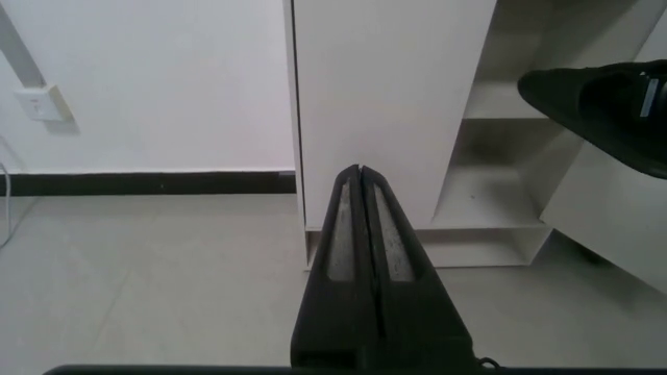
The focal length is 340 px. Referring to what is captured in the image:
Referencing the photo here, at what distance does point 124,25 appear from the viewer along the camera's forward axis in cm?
70.9

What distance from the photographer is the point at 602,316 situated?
0.746 m

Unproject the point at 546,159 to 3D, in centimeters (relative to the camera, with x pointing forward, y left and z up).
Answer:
(73.0, -47.6, 7.2)

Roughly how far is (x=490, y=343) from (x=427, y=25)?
630 mm

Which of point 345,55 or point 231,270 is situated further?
point 231,270

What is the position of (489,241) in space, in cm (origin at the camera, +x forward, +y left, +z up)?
(85.7, -40.9, -12.4)

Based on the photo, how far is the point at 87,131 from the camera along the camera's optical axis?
0.854 meters

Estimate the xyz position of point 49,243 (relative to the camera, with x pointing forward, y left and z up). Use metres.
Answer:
(0.847, 0.710, -0.128)

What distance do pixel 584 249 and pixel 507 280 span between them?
0.789 ft

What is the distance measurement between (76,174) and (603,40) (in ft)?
4.075

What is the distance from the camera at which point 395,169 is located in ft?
2.009

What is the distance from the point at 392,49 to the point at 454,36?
89 mm

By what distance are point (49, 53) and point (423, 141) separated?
826 mm

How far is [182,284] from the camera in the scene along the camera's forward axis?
771 mm

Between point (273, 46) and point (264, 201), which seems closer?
point (273, 46)

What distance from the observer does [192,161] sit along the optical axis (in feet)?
3.026

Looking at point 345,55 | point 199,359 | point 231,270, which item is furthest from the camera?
point 231,270

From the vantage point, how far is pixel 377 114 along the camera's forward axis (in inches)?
21.21

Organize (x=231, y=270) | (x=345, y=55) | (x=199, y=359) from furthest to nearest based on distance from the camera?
(x=231, y=270) > (x=199, y=359) > (x=345, y=55)

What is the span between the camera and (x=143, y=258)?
2.684 feet

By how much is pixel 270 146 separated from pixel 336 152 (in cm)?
36.6

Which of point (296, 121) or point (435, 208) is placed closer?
point (296, 121)

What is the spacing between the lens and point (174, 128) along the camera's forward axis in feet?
2.812
